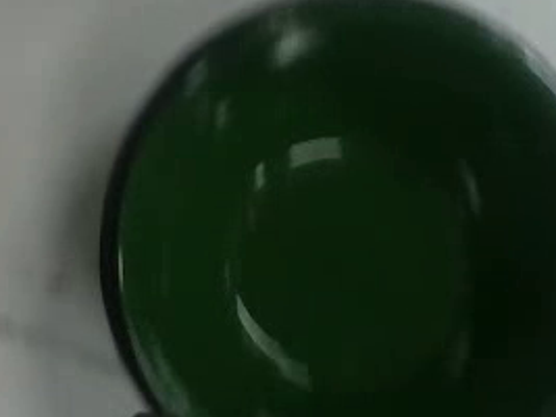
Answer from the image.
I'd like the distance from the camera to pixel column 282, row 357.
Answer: 42.4 cm
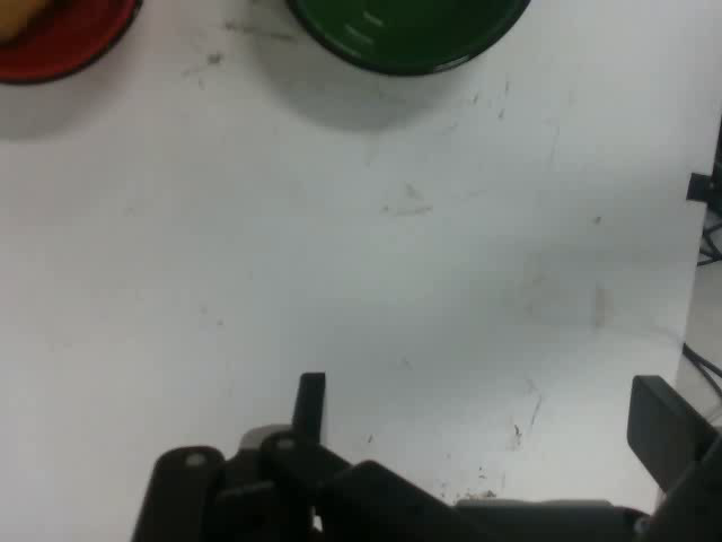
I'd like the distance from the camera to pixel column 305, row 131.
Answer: 45.9 cm
